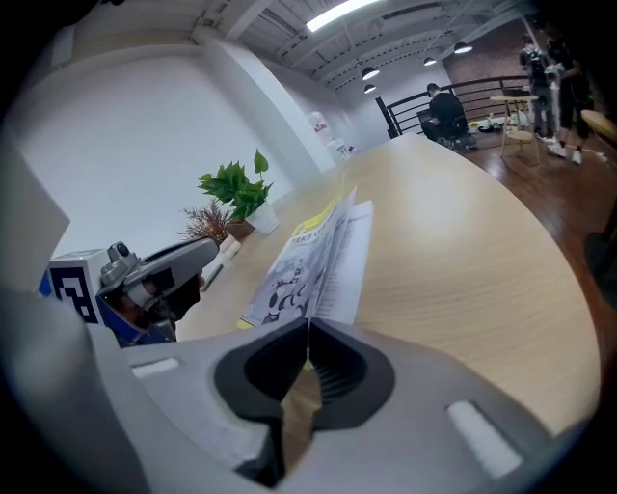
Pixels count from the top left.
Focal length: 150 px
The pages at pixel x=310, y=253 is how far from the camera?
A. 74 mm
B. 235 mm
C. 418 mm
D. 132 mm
B. 235 mm
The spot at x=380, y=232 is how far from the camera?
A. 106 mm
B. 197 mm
B. 197 mm
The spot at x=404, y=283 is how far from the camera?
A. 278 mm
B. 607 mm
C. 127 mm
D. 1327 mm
C. 127 mm
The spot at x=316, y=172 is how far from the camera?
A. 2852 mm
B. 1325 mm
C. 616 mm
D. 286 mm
B. 1325 mm
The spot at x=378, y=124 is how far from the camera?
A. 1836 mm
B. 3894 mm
B. 3894 mm
